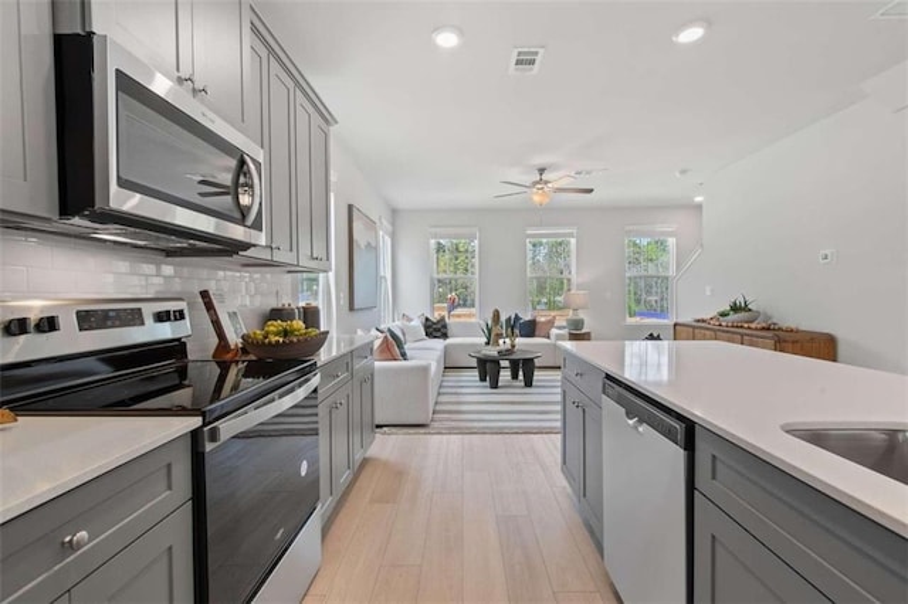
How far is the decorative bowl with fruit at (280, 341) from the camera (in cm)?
209.2
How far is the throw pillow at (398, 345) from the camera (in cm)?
462.7
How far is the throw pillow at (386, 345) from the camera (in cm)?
430.1
